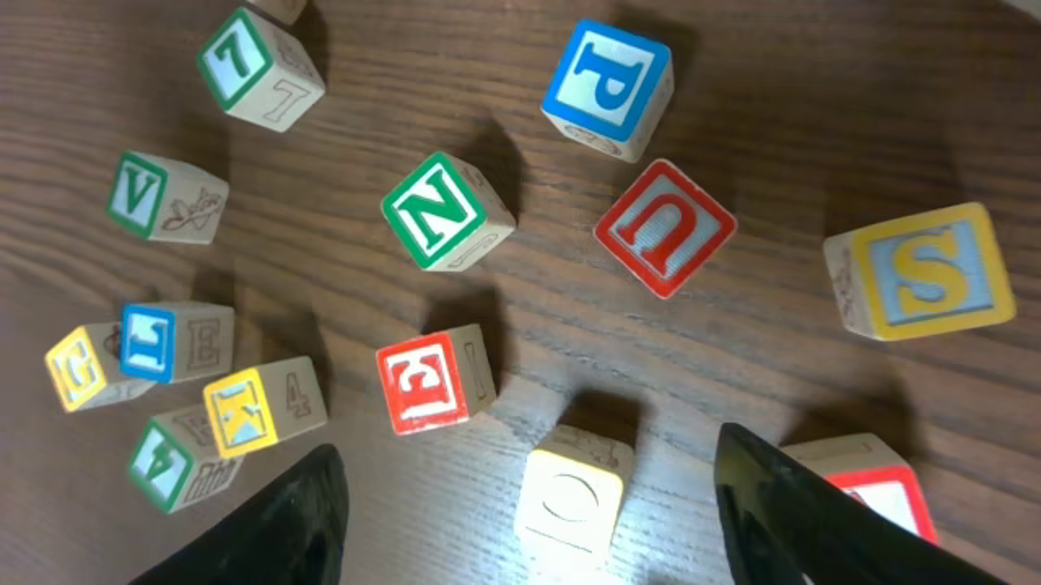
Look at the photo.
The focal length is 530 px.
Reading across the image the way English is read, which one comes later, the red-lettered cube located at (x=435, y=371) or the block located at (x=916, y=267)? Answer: the block
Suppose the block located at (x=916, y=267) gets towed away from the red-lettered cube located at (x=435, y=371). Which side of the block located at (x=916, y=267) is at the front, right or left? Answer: right
